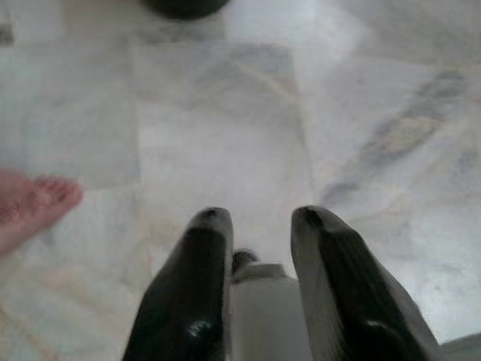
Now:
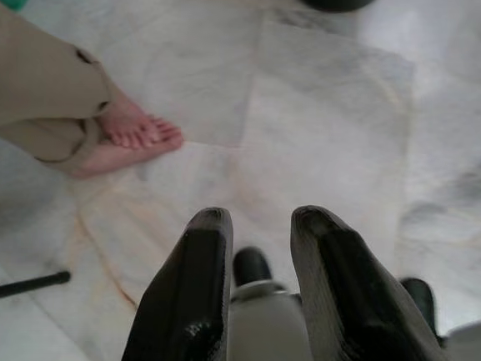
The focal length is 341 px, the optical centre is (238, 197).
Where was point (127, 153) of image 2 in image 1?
[21, 227]
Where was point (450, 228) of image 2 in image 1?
[366, 202]
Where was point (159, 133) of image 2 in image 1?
[53, 194]
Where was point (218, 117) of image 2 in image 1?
[111, 158]
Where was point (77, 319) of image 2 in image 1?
out of view
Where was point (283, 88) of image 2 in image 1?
[167, 110]
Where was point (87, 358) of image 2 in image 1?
out of view
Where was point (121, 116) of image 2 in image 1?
[1, 190]
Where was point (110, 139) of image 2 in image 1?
out of view
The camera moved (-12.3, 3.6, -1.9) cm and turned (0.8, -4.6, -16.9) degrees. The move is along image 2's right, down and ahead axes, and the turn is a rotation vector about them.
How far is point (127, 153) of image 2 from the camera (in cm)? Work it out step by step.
Same point in image 1: (21, 227)
Lens distortion: small
With the camera's turn undone = (21, 227) rotated by (-0.8, 4.6, 16.9) degrees = (57, 173)
Shift in x = 57 - 127 = -70 px
Pixels from centre = 57 - 238 = -181 px
Depth = (focal length * move right - pixels from centre * move ahead) / shift = (341 * (-12.3) - (-181) * (-1.9)) / (-70) = (-4194.3 - 343.9) / (-70) = -4538.2 / (-70) = 64.8 cm
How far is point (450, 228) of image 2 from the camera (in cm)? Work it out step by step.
Same point in image 1: (366, 202)
Lens distortion: small
With the camera's turn undone = (366, 202) rotated by (-0.8, 4.6, 16.9) degrees = (390, 249)
Shift in x = 390 - 450 = -60 px
Pixels from centre = 390 - 238 = 152 px
Depth = (focal length * move right - pixels from centre * move ahead) / shift = (341 * (-12.3) - 152 * (-1.9)) / (-60) = (-4194.3 - (-288.8)) / (-60) = -3905.5 / (-60) = 65.1 cm
